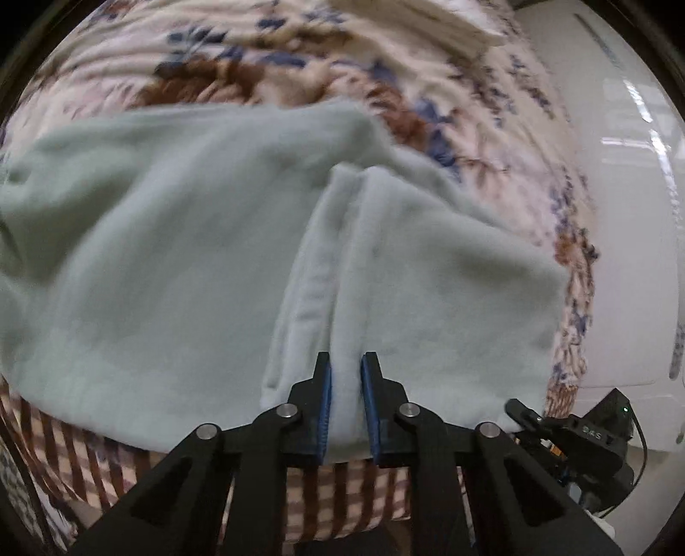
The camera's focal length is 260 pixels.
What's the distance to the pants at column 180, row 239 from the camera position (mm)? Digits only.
150
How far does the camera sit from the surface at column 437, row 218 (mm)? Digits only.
167
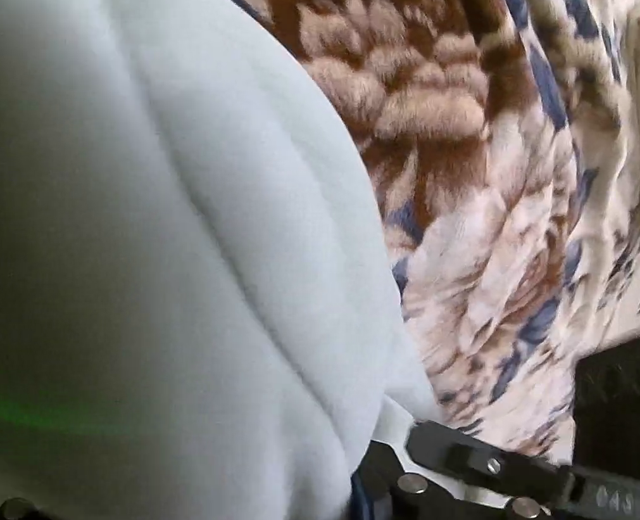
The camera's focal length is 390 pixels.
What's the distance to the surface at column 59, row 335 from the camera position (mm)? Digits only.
61
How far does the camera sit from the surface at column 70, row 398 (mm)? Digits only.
62
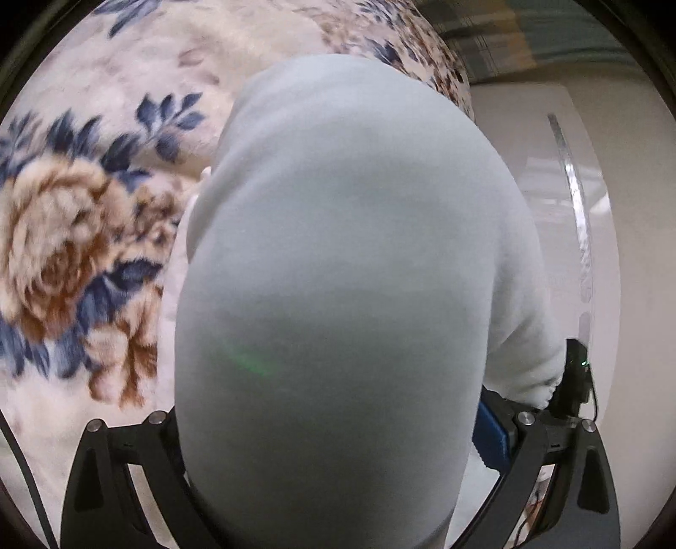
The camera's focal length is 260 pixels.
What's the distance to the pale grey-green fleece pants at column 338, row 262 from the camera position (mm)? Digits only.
49
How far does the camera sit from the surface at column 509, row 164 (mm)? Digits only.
659
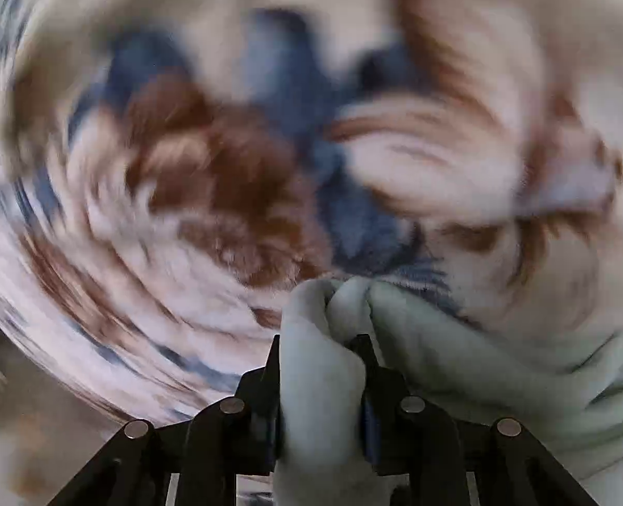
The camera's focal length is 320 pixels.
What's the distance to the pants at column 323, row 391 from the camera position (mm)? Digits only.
79
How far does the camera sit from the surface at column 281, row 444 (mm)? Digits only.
74
